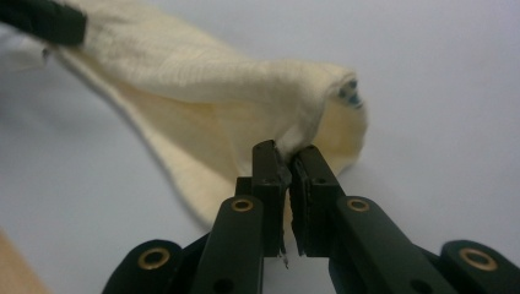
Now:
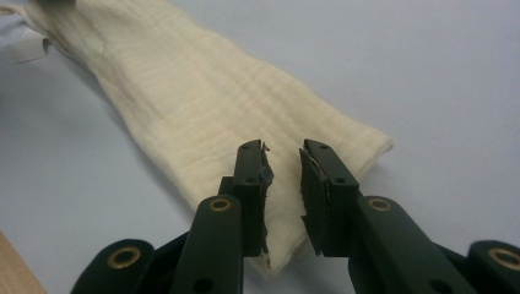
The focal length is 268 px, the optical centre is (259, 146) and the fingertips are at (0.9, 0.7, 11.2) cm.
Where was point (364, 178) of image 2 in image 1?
[341, 177]
